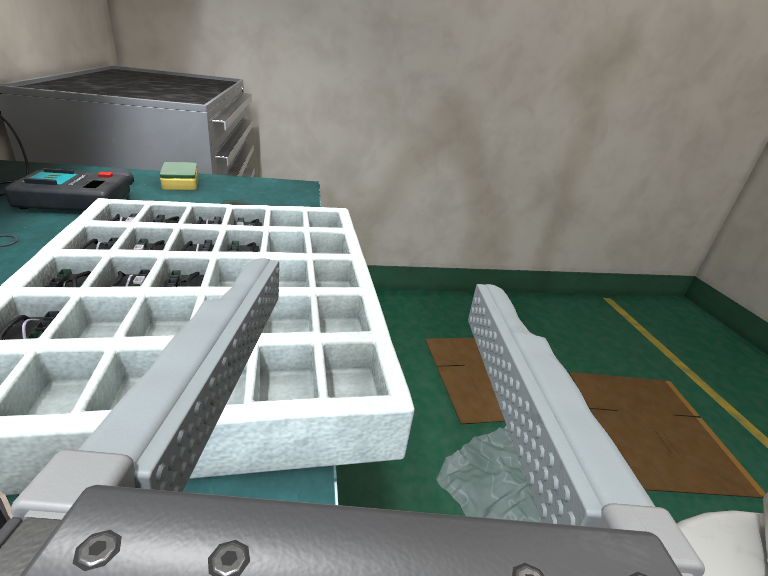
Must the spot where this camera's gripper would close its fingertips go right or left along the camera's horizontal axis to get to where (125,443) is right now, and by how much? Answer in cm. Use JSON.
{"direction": "left", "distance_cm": 4.3}

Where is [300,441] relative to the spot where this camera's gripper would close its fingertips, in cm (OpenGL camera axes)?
(-6.1, -11.6, -15.9)

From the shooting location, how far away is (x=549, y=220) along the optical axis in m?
2.252

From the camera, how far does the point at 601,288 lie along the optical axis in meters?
2.529

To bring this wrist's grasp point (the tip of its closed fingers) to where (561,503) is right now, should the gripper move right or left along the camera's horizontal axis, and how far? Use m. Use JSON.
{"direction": "right", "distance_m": 0.038}

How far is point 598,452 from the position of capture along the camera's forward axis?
0.292ft

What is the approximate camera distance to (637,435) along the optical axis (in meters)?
1.578

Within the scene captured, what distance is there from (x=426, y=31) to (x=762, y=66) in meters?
1.623

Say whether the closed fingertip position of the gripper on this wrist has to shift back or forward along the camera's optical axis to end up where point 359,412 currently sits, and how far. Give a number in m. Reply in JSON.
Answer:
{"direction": "forward", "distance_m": 0.155}

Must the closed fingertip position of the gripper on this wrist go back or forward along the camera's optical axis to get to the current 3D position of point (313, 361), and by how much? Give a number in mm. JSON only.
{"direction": "forward", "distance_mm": 217}

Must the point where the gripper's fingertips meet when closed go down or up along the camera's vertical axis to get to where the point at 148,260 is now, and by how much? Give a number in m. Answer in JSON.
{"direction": "up", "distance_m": 0.033}

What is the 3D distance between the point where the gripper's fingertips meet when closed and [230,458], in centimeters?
22.9

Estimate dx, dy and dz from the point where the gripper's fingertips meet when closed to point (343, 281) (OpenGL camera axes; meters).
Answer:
(-0.050, 0.010, -0.390)

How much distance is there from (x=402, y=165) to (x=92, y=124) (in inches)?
49.28

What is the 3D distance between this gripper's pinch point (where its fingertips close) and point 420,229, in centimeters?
203.3

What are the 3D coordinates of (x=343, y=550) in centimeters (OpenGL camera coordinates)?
(-0.5, -3.3, -5.4)

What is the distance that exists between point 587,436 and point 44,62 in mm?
1604

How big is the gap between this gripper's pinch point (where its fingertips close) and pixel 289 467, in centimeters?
23.3

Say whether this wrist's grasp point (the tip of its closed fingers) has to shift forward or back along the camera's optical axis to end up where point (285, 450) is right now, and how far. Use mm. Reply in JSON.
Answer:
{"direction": "forward", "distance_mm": 160}

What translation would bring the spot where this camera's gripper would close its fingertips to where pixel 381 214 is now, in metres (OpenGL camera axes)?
(-0.009, 0.363, -1.930)
